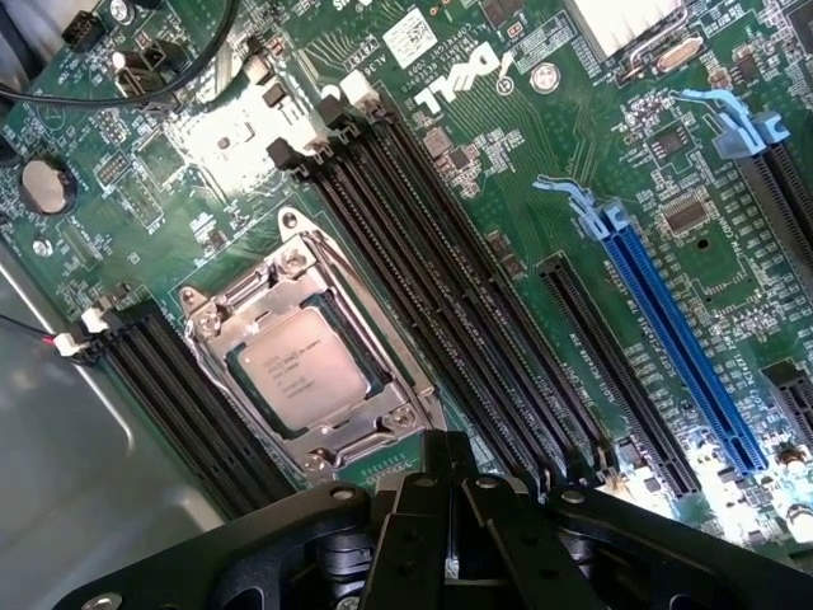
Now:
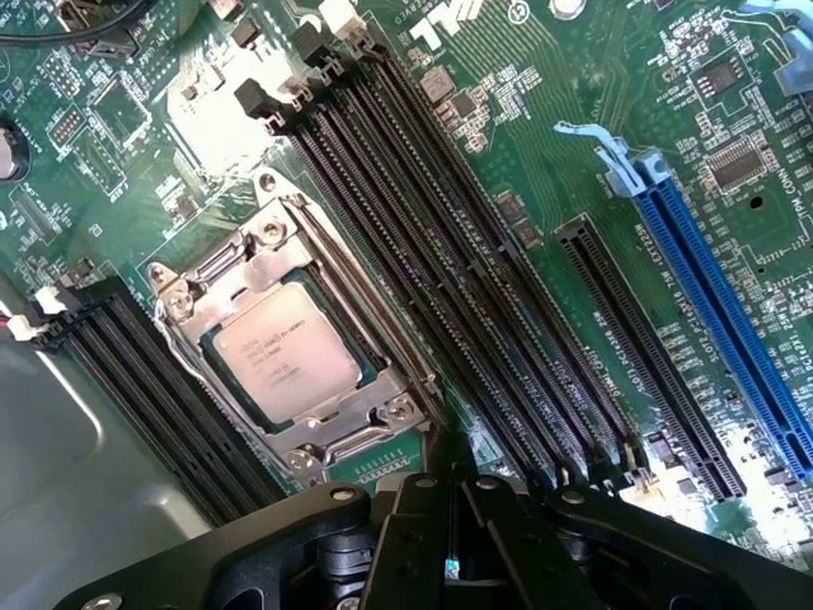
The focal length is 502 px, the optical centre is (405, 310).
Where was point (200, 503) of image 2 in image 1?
[219, 504]
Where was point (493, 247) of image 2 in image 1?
[484, 278]
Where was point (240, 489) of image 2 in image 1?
[258, 490]
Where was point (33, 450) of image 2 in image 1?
[75, 454]
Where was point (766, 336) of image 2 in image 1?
[715, 355]
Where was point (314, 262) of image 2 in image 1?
[329, 289]
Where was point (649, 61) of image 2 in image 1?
[612, 128]
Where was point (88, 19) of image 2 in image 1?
[141, 84]
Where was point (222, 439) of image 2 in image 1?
[243, 444]
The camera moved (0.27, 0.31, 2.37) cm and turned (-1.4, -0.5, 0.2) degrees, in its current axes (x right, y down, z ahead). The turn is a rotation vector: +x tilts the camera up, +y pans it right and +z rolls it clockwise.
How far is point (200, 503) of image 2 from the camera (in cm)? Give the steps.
In image 1: (219, 504)
Lens distortion: small
Corrected for the turn = (219, 504) rotated by (1.4, 0.5, -0.2) degrees = (226, 490)
Shift in x = 226 - 200 = 26 px
Pixels from centre = 226 - 405 = -179 px
Depth = (focal length · move right - pixels from centre · move ahead) / shift = (502 · 0.27 - (-179) · 2.37) / 26 = (135.54 - (-424.23)) / 26 = 559.77 / 26 = 21.5 cm
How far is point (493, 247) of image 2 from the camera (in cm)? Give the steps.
In image 1: (484, 278)
Lens distortion: small
Corrected for the turn = (484, 278) rotated by (1.4, 0.5, -0.2) degrees = (489, 265)
Shift in y = 265 - 247 = 18 px
Pixels from centre = 265 - 310 = -45 px
Depth = (focal length · move down - pixels from centre · move ahead) / shift = (502 · 0.31 - (-45) · 2.37) / 18 = (155.62 - (-106.65)) / 18 = 262.27 / 18 = 14.6 cm
